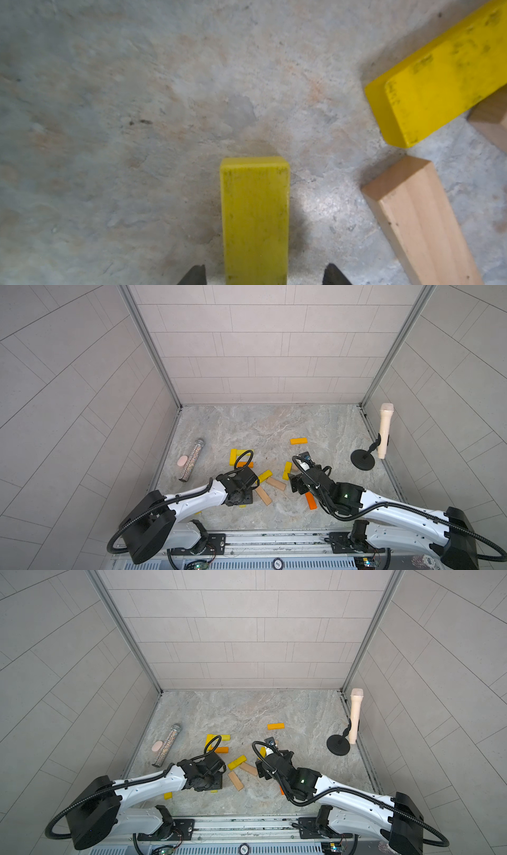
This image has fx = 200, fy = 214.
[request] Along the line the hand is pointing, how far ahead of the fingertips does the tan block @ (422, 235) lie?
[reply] 8 millimeters
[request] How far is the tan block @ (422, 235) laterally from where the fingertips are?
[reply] right 75 millimeters
